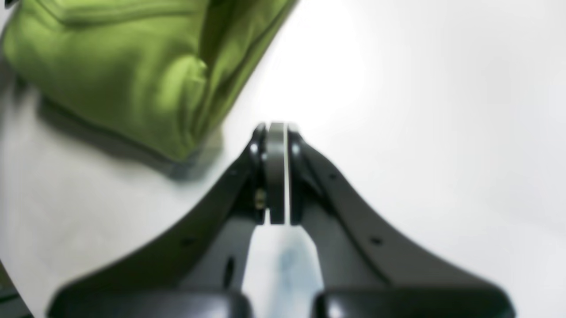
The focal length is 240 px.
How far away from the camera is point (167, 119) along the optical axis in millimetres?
163

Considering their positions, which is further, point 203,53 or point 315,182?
point 203,53

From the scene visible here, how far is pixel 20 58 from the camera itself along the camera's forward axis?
0.521 ft

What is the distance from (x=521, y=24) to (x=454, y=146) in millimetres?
115

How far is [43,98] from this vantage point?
0.20 m

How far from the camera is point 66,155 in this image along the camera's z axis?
7.47 inches

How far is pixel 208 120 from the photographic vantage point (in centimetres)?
18.2

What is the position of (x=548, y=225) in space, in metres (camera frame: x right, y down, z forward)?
(0.183, 0.045, 0.164)

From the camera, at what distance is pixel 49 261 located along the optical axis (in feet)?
0.59

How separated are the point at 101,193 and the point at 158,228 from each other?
53mm

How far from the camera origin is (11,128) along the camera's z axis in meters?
0.20

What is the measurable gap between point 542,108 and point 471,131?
57 millimetres

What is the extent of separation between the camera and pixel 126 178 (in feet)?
0.61

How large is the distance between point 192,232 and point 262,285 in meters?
0.13

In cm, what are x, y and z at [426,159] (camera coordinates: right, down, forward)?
(10.4, 0.0, 17.6)

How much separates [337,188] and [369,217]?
0.01 meters

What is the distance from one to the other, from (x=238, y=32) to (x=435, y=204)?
7.62 inches

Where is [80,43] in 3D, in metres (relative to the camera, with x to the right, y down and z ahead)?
(-0.129, -0.073, 0.152)

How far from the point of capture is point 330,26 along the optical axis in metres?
0.19

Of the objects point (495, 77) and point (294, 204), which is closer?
point (294, 204)

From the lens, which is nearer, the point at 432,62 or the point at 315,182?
the point at 315,182
